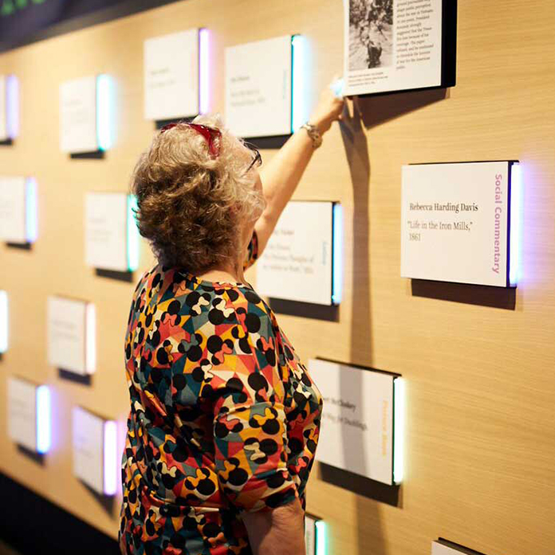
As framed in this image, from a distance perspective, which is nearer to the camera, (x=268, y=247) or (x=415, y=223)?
(x=415, y=223)

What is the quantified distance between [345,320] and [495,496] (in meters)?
0.64

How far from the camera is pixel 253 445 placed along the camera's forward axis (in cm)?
143

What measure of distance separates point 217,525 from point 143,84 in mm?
1976

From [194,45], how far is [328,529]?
1.64 metres

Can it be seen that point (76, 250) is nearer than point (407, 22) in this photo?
No

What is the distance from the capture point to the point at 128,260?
10.3 ft

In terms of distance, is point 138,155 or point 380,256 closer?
point 380,256

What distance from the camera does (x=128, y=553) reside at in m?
1.72

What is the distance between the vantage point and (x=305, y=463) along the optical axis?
161cm

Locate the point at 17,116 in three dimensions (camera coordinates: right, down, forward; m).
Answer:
(-1.28, -0.79, 3.98)

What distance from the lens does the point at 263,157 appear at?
2.54 metres

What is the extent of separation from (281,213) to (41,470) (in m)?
2.23

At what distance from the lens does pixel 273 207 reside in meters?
2.15

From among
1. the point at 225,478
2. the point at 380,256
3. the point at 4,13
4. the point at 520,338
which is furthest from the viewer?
the point at 4,13

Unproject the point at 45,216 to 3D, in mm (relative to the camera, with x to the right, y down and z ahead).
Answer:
(-1077, -284, 3752)

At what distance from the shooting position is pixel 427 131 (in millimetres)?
1995

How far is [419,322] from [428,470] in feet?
1.25

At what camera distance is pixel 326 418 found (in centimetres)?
232

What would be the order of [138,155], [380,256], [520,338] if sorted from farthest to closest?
[138,155] → [380,256] → [520,338]

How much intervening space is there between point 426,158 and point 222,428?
93 centimetres

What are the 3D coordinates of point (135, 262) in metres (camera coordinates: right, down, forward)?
(-0.56, -0.06, 3.15)

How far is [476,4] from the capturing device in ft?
6.11
